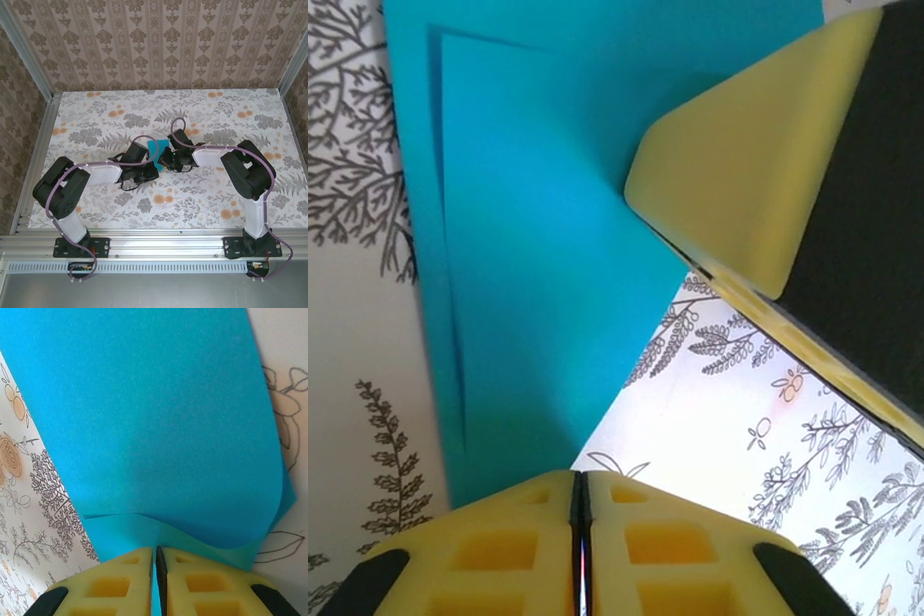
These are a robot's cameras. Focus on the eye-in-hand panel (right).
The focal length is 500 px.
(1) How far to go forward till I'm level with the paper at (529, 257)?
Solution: Looks like 0.9 cm.
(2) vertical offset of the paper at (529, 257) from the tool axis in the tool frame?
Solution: Move 4.3 cm up.
